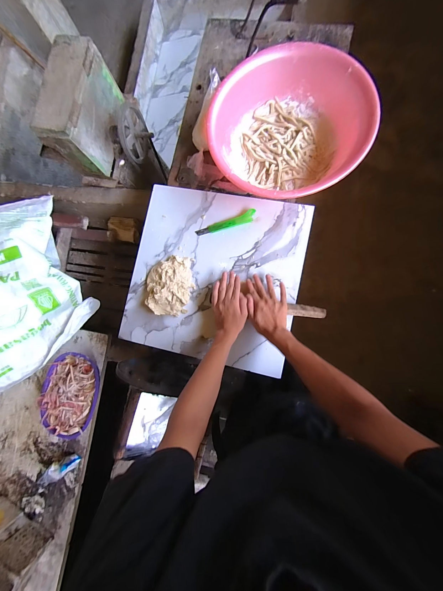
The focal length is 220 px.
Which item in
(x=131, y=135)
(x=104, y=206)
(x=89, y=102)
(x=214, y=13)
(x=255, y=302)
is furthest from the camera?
(x=214, y=13)

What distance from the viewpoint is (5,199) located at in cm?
105.7

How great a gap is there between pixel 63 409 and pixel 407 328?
205.1cm

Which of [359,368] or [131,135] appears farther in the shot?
[359,368]

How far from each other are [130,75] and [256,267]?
1.90 meters

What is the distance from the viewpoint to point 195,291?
0.66 meters

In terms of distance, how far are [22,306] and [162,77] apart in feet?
6.46

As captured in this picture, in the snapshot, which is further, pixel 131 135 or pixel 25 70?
pixel 25 70

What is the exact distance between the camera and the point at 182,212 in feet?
2.26

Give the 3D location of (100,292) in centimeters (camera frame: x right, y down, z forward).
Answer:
(-58.6, -1.3, 108.4)

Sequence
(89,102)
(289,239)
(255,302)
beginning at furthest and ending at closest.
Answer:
(89,102) → (289,239) → (255,302)

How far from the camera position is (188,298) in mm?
655

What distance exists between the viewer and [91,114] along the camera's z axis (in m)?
0.80

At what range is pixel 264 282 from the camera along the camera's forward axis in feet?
2.06

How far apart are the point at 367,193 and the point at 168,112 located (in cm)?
155.9

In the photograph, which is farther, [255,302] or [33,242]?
[33,242]

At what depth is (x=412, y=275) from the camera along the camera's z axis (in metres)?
1.53

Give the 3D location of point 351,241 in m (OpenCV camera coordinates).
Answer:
(0.833, -0.346, 1.435)

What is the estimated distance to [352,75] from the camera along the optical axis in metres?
0.57

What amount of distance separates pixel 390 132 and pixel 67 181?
6.967 ft

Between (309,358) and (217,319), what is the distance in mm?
243

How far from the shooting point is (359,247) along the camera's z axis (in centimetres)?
145.6

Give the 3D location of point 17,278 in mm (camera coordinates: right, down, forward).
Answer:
(-714, -58, 782)
